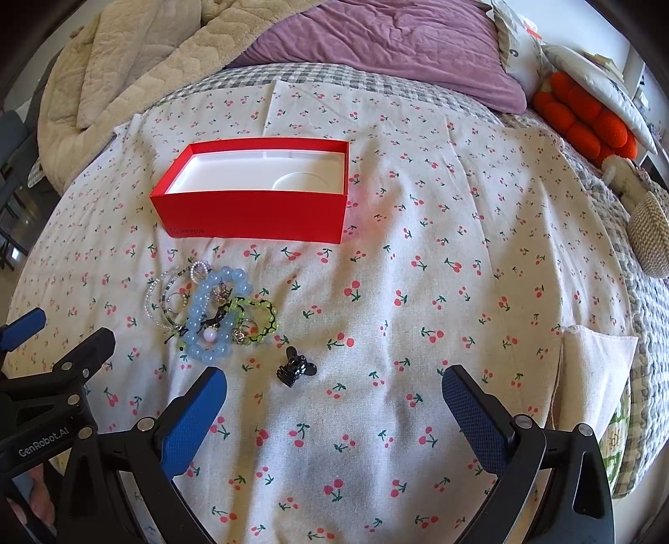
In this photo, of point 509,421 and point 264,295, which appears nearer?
point 509,421

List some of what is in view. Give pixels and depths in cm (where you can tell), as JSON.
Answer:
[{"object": "orange plush cushion", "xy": [586, 119]}, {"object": "purple quilt", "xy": [397, 46]}, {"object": "small black hair clip", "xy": [296, 368], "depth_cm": 16.3}, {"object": "bedsheet", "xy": [418, 272], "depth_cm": 22.1}, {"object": "red box", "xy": [255, 214], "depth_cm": 19.9}]

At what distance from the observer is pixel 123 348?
164 mm

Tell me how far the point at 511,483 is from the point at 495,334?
0.18 m

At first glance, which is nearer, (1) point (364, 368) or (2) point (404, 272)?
(1) point (364, 368)

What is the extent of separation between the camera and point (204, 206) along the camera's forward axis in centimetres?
18.8

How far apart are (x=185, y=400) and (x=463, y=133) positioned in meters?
0.46

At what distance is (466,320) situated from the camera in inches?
7.91

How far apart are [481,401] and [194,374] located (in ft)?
0.61

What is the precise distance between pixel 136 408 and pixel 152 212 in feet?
0.68

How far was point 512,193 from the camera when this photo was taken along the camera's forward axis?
283 millimetres

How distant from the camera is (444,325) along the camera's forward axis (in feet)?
0.65

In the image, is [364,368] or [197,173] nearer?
[364,368]

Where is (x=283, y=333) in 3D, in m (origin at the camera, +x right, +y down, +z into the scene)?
(-0.039, 0.029, 0.188)

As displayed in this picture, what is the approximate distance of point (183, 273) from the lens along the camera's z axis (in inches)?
8.08

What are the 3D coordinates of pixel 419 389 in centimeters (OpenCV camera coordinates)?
(6.1, 6.9, 17.3)

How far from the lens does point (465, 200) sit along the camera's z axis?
26.6cm

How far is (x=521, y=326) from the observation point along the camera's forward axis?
0.639 ft
